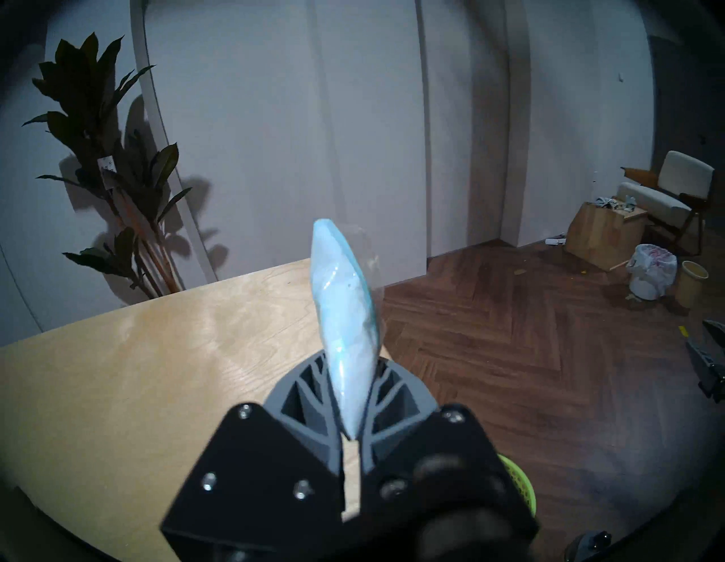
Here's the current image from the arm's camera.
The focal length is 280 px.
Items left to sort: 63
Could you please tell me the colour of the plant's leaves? Dark green
In this image, is the pale blue cone-shaped wrapper located at (345, 314) over 7 centimeters away from the camera? Yes
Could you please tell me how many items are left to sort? 63 items
Which of point (159, 148) and point (155, 440) is at the greater distance from the camera? Point (159, 148)
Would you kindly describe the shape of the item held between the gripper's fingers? It is long and narrow, tapering towards its lower end.
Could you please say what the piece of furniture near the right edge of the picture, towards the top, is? A chair
